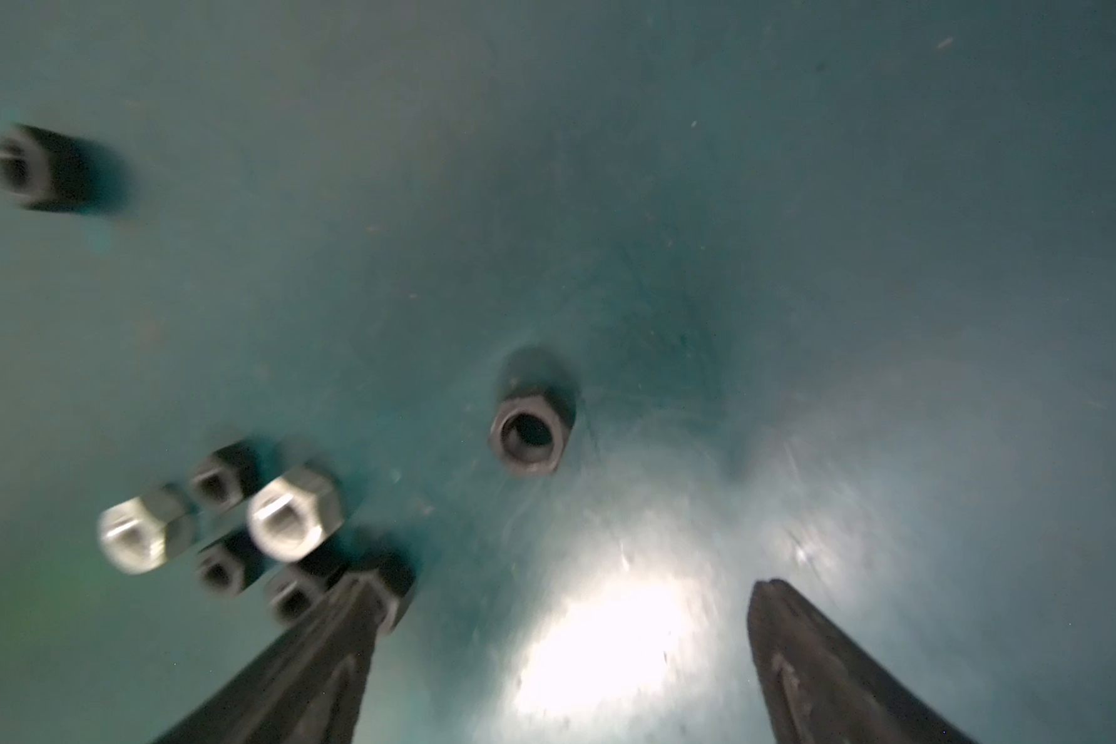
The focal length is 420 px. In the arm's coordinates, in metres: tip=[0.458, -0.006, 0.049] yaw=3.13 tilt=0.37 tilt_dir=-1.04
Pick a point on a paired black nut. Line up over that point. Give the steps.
Paired black nut: at (230, 567)
Where the gripper would land: (569, 531)
Gap right in the picture ≈ -0.117 m
Gap up in the picture ≈ -0.021 m
Picture right, in the arm's axes = (cos(yaw), sin(yaw)) = (cos(3.13), sin(3.13)) = (-1.000, 0.012)
Picture up, in the arm's axes = (-sin(yaw), cos(yaw)) = (-0.012, -1.000)
Move = gap right · picture right + gap up · picture up = -0.117 · (-1.000, 0.012) + (-0.021) · (-0.012, -1.000) = (0.117, 0.020) m
Target = tip + move = (0.458, -0.006) + (0.117, 0.020) = (0.575, 0.014) m
Distance to move = √(0.117² + 0.020²) = 0.119 m
Lined up already (within 0.02 m)? 0.119 ≥ 0.02, so no
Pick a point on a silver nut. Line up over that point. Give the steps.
Silver nut: at (296, 512)
Where the gripper would land: (569, 531)
Gap right in the picture ≈ -0.088 m
Gap up in the picture ≈ 0.000 m
Picture right, in the arm's axes = (cos(yaw), sin(yaw)) = (cos(3.13), sin(3.13)) = (-1.000, 0.012)
Picture up, in the arm's axes = (-sin(yaw), cos(yaw)) = (-0.012, -1.000)
Move = gap right · picture right + gap up · picture up = -0.088 · (-1.000, 0.012) + 0.000 · (-0.012, -1.000) = (0.088, -0.001) m
Target = tip + move = (0.458, -0.006) + (0.088, -0.001) = (0.546, -0.007) m
Distance to move = √(0.088² + (-0.001)²) = 0.088 m
Lined up already (within 0.02 m)? 0.088 ≥ 0.02, so no
